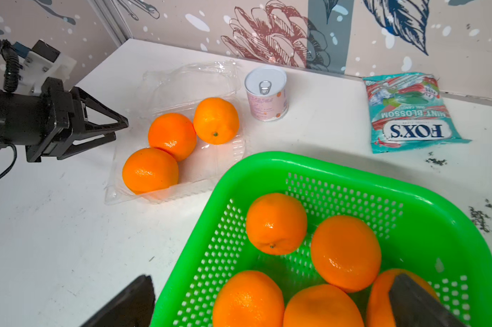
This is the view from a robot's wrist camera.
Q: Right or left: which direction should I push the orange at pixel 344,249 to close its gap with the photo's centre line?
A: left
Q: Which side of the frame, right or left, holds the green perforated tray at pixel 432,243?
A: right
